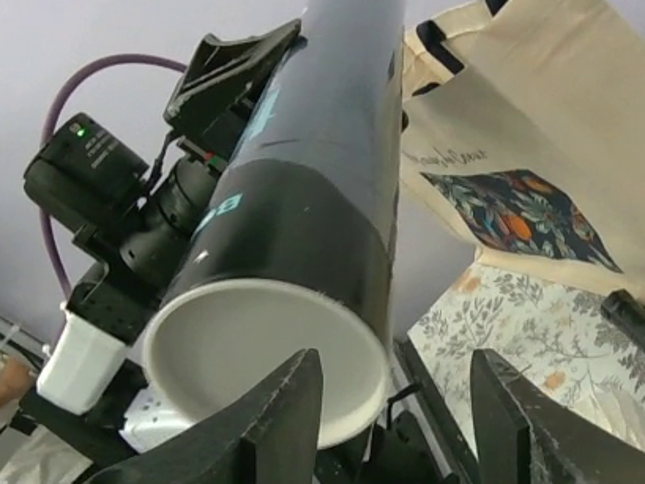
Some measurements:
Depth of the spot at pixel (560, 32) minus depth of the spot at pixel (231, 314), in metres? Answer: 0.279 m
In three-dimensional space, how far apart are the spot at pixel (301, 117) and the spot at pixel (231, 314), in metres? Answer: 0.085 m
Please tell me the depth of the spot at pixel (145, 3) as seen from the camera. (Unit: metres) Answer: 0.747 m
